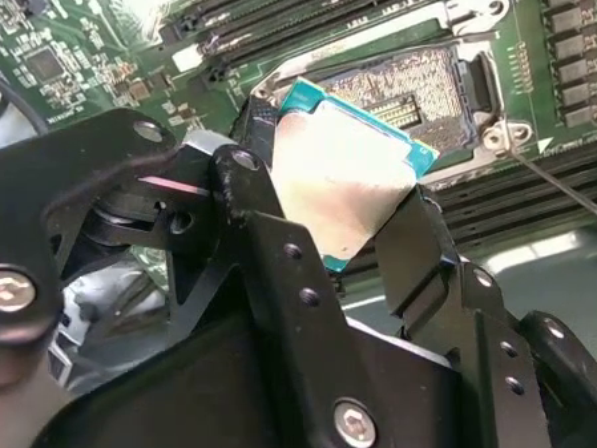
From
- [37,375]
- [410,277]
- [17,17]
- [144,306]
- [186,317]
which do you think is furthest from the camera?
[144,306]

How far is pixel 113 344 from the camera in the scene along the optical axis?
0.323 metres

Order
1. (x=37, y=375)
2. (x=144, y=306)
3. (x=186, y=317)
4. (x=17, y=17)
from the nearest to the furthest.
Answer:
1. (x=37, y=375)
2. (x=186, y=317)
3. (x=17, y=17)
4. (x=144, y=306)

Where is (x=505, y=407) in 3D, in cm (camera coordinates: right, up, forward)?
(3.1, -2.8, 8.0)

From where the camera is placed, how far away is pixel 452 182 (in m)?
0.236

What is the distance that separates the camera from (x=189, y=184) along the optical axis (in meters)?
0.106

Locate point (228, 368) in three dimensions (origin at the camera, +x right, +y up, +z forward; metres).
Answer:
(-0.009, -0.019, 0.070)

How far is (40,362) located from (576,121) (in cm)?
21.1

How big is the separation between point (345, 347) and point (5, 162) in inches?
2.20

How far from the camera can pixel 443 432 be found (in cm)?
7.8

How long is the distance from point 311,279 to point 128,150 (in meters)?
0.041

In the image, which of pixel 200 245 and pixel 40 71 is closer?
pixel 200 245

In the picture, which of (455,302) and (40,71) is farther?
(40,71)

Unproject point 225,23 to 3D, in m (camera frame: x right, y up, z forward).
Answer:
(-0.027, 0.074, 0.191)

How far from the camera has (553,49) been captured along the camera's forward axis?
19.3 cm

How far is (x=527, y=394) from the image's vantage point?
0.086 meters

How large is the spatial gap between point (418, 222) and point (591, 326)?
124 millimetres

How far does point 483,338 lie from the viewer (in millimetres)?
95

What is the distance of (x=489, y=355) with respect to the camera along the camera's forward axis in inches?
3.55

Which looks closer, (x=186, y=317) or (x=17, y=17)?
(x=186, y=317)

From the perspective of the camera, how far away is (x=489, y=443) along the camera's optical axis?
0.237 feet

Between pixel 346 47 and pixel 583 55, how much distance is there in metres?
0.090

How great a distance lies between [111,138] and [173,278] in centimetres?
3.0
